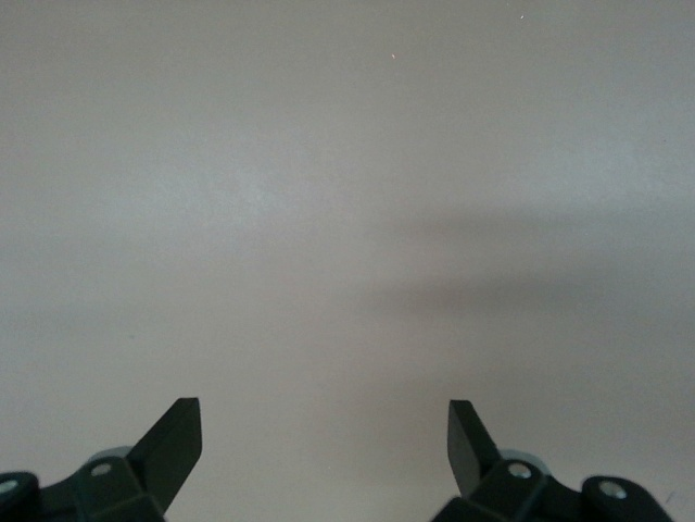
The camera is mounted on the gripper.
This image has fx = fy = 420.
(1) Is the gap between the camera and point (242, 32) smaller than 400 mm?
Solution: No
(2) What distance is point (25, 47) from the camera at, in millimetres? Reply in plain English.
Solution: It's 514 mm away.
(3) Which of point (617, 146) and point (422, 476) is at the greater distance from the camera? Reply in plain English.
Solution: I think point (422, 476).
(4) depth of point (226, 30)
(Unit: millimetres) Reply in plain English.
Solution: Roughly 501 mm.
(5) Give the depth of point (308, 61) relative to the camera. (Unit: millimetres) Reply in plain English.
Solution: Around 500 mm.
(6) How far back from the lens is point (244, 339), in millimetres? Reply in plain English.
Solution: About 556 mm from the camera.
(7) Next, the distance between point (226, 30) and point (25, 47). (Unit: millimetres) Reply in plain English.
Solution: Somewhere around 249 mm.
